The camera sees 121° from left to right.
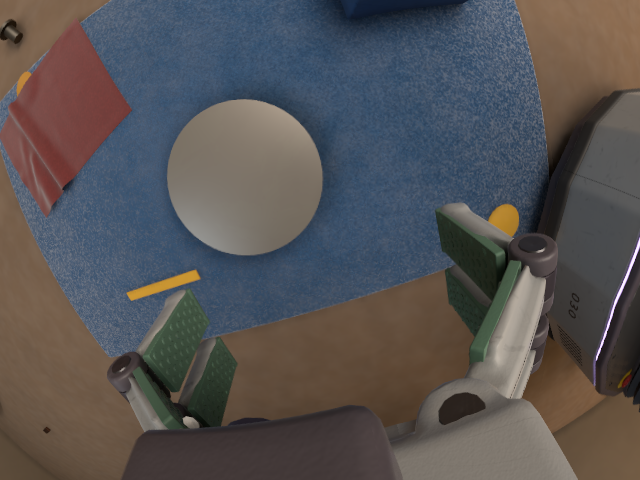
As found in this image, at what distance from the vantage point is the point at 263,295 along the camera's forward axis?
47.4 cm

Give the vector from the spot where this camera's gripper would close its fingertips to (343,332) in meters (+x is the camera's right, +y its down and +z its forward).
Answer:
(0.041, 0.141, 0.396)

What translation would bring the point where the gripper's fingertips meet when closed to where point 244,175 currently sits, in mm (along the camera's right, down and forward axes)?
(-94, -105, 221)

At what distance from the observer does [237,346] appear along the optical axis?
1.749 ft

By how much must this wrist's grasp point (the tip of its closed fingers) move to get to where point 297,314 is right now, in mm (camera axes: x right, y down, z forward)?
(-39, 98, 358)

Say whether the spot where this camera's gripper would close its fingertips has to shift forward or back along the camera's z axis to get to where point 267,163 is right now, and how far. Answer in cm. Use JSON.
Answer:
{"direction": "forward", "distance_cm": 21.7}

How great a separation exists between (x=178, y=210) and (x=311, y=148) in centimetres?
19.0

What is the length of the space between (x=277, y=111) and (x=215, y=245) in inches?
7.51

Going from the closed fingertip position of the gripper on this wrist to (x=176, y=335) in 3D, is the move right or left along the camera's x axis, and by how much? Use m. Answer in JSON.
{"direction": "left", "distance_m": 0.059}

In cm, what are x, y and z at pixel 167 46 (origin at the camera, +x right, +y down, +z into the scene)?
(-20.9, -26.5, 31.9)

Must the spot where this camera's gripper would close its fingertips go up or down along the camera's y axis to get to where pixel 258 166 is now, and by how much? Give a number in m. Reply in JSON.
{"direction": "up", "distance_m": 0.115}

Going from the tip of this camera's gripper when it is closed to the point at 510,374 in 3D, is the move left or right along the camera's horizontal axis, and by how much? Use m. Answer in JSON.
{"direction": "right", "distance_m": 0.036}

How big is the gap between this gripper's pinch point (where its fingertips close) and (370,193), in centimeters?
30.6

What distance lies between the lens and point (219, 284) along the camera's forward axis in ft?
1.519

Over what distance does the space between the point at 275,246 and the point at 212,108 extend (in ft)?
0.632

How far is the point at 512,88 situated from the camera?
0.358m

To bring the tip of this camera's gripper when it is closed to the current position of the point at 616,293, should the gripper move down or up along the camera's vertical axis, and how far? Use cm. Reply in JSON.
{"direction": "down", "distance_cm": 4.2}

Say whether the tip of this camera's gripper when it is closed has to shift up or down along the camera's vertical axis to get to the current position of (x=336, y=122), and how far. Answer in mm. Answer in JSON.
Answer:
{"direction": "up", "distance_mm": 181}

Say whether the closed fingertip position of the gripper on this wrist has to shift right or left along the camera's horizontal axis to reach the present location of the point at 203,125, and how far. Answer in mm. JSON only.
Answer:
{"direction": "left", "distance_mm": 142}

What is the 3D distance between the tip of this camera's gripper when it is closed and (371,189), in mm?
306
